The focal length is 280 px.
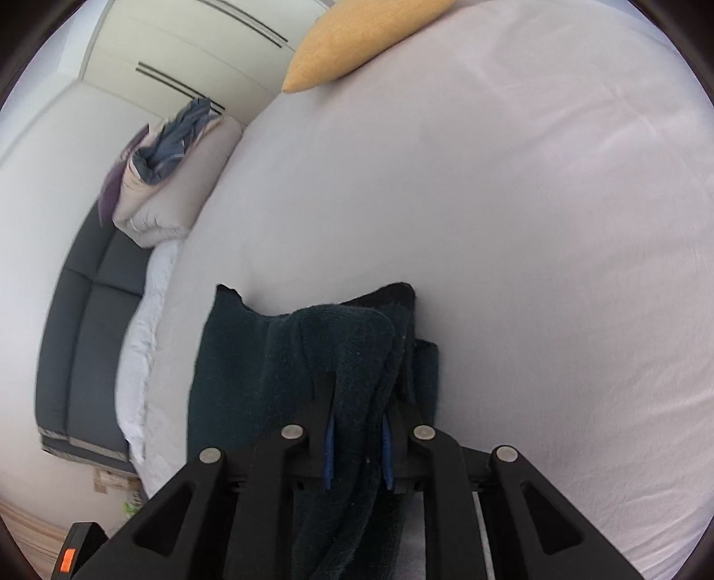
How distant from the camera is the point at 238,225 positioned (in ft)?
1.438

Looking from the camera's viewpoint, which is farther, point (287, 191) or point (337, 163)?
point (287, 191)

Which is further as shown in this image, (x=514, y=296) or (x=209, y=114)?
(x=209, y=114)

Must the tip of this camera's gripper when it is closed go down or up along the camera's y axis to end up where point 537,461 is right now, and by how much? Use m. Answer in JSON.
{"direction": "down", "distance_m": 0.021}

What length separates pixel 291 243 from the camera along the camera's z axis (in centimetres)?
26.7

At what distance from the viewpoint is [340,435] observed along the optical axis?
88mm

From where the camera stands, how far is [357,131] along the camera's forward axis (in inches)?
10.21

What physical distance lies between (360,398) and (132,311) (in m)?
1.608

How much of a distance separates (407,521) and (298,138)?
1.658ft

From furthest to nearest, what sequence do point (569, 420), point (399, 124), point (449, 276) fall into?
point (399, 124) → point (449, 276) → point (569, 420)

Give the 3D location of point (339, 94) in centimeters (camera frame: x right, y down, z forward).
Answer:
(-3.0, -36.4, 36.0)

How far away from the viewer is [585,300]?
8.2 centimetres

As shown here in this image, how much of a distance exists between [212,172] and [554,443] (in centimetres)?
137.5

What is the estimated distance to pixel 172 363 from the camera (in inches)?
20.85

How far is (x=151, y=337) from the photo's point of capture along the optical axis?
92.4 cm

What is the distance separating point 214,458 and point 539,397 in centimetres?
11.3

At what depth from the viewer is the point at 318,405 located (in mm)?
90

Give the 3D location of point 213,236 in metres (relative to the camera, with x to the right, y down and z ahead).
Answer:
(-0.337, -0.171, 0.567)

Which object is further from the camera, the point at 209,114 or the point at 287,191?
the point at 209,114

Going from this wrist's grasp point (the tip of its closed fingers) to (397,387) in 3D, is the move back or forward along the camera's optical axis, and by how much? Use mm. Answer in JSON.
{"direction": "back", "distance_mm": 27}

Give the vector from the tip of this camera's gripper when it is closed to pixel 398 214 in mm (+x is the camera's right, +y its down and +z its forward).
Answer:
(26, -100, 44)

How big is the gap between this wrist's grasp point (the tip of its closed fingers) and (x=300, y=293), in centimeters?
11.7

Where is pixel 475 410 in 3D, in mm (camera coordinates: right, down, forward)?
(49, 42, 102)

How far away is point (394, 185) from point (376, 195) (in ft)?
0.057

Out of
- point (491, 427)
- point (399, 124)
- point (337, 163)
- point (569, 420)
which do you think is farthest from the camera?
point (337, 163)

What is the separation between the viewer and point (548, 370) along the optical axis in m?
0.086

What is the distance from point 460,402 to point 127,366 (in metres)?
1.261
